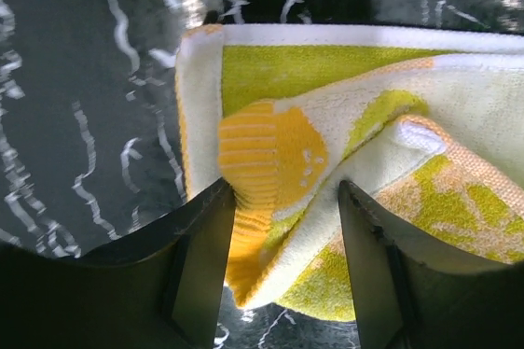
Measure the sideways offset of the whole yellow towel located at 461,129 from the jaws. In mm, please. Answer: From here, 65 mm to the right.
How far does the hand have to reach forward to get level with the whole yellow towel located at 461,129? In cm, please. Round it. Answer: Close to 1 cm.
